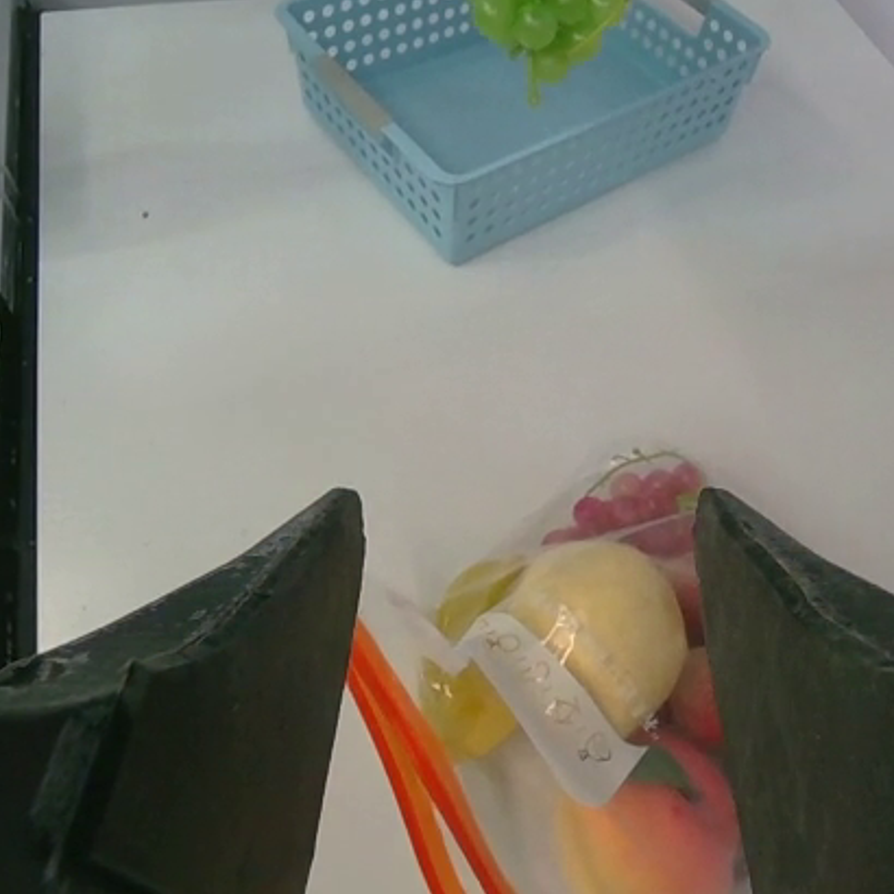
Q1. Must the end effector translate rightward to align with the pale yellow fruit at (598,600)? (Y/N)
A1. Y.

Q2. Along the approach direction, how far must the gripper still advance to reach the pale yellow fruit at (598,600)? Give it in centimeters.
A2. 6.8 centimeters.

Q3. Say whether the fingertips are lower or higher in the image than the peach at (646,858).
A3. Higher.

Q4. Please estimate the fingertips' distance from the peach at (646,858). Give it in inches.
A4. 9.1 inches.

